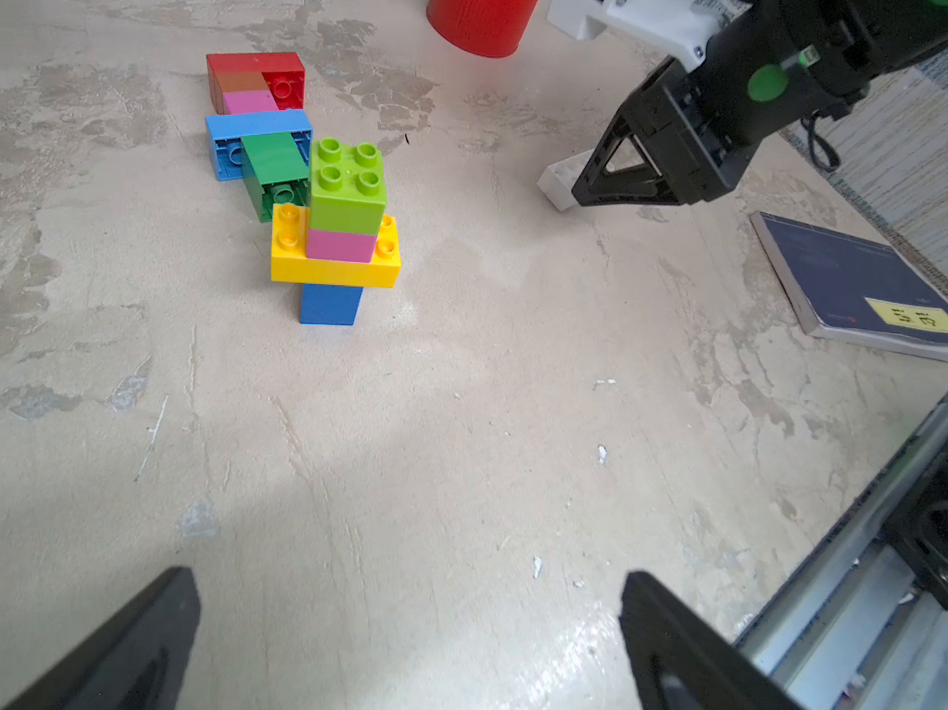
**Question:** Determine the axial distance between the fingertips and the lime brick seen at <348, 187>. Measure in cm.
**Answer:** about 13.0 cm

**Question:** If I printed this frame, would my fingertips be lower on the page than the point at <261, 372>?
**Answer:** yes

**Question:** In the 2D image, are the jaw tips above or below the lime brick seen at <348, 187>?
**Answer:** below

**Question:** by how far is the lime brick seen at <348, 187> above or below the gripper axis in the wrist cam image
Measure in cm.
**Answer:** up: 5.7 cm

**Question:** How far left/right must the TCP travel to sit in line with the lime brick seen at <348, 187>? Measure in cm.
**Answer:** left: 2.8 cm

